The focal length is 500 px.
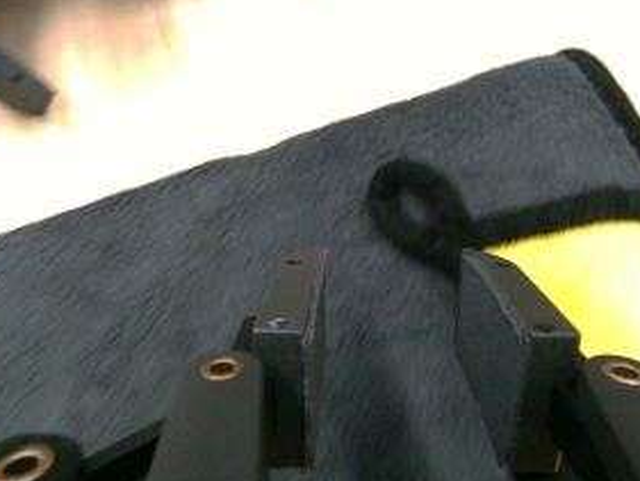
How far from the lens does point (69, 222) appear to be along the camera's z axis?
170 mm

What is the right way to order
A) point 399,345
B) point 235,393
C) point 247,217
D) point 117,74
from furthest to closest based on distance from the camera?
point 117,74, point 247,217, point 399,345, point 235,393

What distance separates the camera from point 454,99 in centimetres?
18.2

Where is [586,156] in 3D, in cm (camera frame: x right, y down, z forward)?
(9.3, -2.9, 16.9)

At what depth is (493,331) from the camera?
0.08 meters

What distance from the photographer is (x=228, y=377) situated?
0.07 metres

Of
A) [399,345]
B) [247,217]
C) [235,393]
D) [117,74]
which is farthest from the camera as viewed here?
[117,74]

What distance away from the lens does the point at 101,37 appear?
0.23 metres

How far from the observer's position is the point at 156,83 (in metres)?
0.21

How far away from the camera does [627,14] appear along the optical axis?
0.735 ft

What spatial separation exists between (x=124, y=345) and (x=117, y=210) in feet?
0.16

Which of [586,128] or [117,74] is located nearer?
[586,128]

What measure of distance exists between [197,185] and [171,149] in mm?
29

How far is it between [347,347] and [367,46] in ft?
0.46

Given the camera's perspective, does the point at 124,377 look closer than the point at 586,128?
Yes

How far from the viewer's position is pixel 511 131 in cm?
17.6

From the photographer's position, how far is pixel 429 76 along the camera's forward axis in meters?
0.21

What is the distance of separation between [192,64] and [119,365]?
0.14m

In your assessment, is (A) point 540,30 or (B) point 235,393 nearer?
(B) point 235,393

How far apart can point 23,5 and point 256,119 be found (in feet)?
0.48

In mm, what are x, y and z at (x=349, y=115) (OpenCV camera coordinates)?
(12, -50, 198)

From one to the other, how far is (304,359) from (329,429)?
66 millimetres

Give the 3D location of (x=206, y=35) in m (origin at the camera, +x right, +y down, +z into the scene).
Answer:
(-0.051, -0.093, 0.229)
